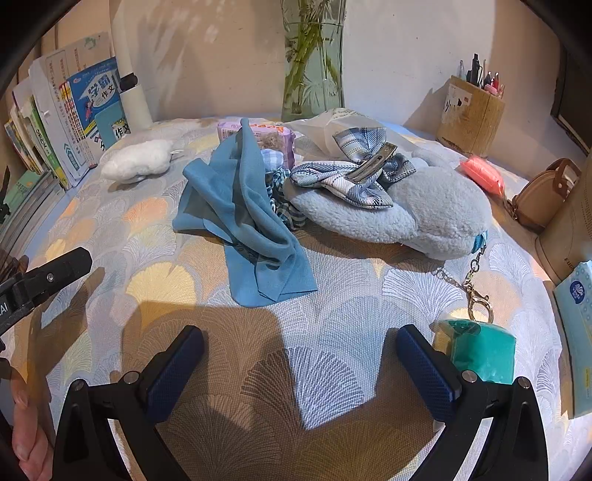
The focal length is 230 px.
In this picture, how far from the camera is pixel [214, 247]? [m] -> 0.142
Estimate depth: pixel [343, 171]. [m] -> 0.117
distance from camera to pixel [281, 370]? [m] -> 0.098
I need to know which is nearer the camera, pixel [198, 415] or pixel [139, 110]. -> pixel [198, 415]
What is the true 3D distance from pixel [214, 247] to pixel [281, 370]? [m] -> 0.088
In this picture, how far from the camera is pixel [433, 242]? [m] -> 0.103
